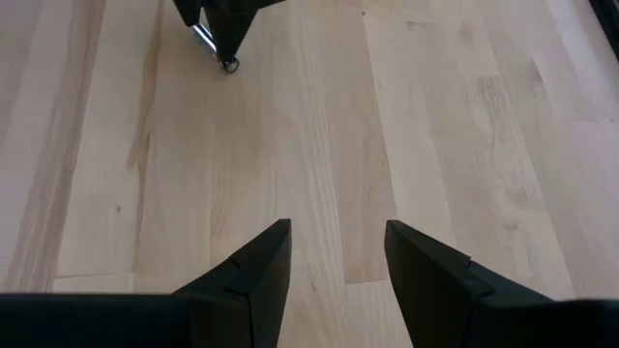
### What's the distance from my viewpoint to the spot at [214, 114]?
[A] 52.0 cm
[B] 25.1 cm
[B] 25.1 cm

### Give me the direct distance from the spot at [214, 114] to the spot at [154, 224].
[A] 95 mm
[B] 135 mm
[A] 95 mm

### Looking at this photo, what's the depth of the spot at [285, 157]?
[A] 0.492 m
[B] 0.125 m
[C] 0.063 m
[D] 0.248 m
[D] 0.248 m

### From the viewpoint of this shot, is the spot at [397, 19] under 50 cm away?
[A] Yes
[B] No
[A] Yes

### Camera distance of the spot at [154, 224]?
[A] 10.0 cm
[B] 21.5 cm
[B] 21.5 cm

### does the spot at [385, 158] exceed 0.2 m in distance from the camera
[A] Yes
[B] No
[A] Yes

